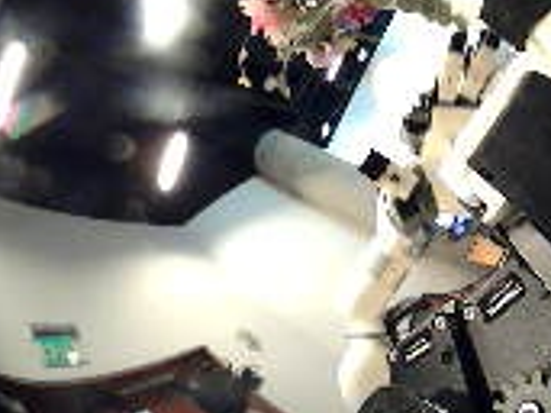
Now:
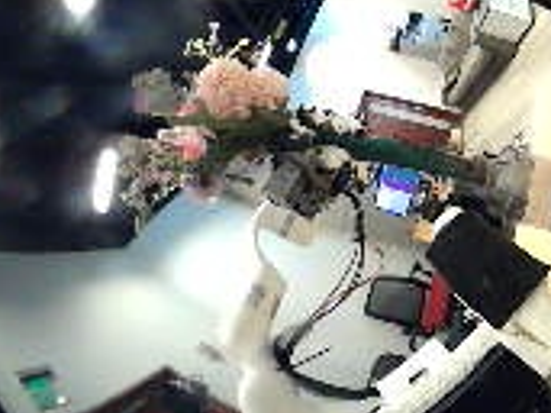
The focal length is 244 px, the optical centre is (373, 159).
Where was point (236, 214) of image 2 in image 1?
[296, 211]
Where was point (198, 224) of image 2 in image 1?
[257, 215]
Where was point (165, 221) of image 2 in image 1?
[226, 208]
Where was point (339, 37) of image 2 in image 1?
[406, 52]
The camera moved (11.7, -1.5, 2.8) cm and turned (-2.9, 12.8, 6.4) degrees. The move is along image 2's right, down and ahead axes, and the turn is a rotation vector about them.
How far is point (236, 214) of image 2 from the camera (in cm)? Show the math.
Same point in image 1: (296, 211)
Lens distortion: too large to triangulate
Depth ~ 259.8 cm
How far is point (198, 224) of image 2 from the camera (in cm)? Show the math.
Same point in image 1: (257, 215)
Lens distortion: too large to triangulate
Depth ~ 227.0 cm
